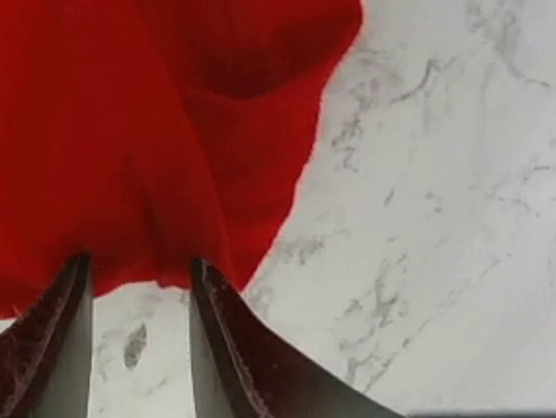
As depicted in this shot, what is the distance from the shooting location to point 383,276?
0.218 m

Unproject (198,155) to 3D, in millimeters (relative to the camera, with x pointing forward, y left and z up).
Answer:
(157, 17, 11)

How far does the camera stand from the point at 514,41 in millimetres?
199

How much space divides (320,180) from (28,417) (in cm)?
12.6

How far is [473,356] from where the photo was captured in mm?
253

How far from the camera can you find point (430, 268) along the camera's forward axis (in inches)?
8.84

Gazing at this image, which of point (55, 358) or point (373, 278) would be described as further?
point (373, 278)

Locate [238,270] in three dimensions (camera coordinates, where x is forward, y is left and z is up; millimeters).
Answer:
(180, 9, -14)

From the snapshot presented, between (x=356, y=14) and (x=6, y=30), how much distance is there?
74mm

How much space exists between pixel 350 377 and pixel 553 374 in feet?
0.277

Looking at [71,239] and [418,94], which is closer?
[71,239]

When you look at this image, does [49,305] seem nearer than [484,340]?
Yes

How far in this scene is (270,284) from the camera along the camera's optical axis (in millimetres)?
200

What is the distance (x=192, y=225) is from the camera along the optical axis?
0.536 ft

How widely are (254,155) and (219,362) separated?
0.079 metres

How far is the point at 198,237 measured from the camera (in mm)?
165

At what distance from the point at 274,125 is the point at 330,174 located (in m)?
0.030

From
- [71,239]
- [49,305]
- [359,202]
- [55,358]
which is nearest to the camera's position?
[55,358]

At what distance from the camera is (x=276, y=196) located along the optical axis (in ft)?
0.579

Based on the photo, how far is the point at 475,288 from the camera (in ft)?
0.779

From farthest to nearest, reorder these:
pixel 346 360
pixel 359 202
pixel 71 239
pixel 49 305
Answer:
pixel 346 360 → pixel 359 202 → pixel 71 239 → pixel 49 305

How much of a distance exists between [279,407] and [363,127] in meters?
0.117

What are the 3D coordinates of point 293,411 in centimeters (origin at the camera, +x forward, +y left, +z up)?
(8.0, -0.1, -2.1)
